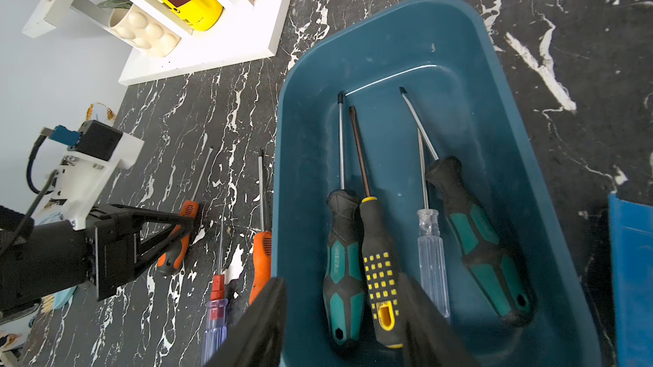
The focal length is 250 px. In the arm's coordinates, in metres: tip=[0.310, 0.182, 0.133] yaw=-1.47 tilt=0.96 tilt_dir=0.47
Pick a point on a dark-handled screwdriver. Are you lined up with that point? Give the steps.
Dark-handled screwdriver: at (381, 259)
Spot straight below the gripper: (413, 277)
Offset right in the image ~ -0.016 m
Offset up in the image ~ 0.011 m
Image right, in the arm's axes = (cos(yaw), sin(yaw)) = (cos(-1.47), sin(-1.47)) = (0.101, -0.995)
Image up, in the arm's axes = (-sin(yaw), cos(yaw)) = (0.995, 0.101)
Move = offset right * image right + offset up * image up = -0.016 * (0.101, -0.995) + 0.011 * (0.995, 0.101) = (0.009, 0.017) m
Target = tip + move = (0.310, 0.182) + (0.009, 0.017) = (0.319, 0.199) m
Distance to move = sqrt(0.009**2 + 0.017**2) = 0.019 m
Lined up (within 0.02 m)? 0.019 < 0.02, so yes
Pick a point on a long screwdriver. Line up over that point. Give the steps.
Long screwdriver: at (487, 259)
Spot straight below the gripper: (413, 277)
Offset right in the image ~ 0.052 m
Offset up in the image ~ 0.011 m
Image right, in the arm's axes = (cos(yaw), sin(yaw)) = (cos(-1.47), sin(-1.47)) = (0.101, -0.995)
Image up, in the arm's axes = (-sin(yaw), cos(yaw)) = (0.995, 0.101)
Move = offset right * image right + offset up * image up = 0.052 * (0.101, -0.995) + 0.011 * (0.995, 0.101) = (0.016, -0.051) m
Target = tip + move = (0.310, 0.182) + (0.016, -0.051) = (0.326, 0.131) m
Distance to move = sqrt(0.016**2 + (-0.051)**2) = 0.053 m
Lined up to begin with (within 0.02 m)? 0.053 >= 0.02, so no
